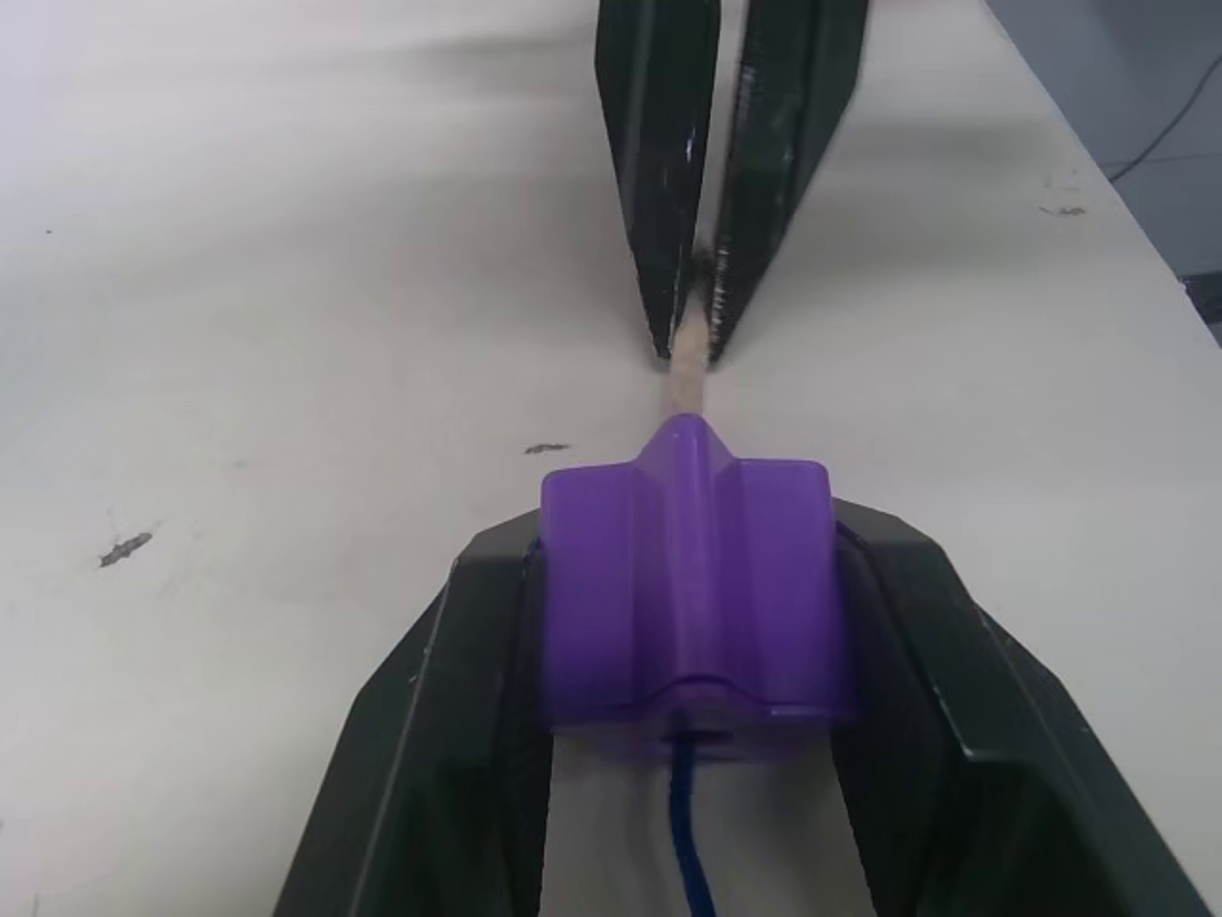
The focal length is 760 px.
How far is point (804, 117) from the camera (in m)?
0.10
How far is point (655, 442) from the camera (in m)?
0.08
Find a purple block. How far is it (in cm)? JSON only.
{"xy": [694, 619], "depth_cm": 6.7}
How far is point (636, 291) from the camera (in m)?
0.12
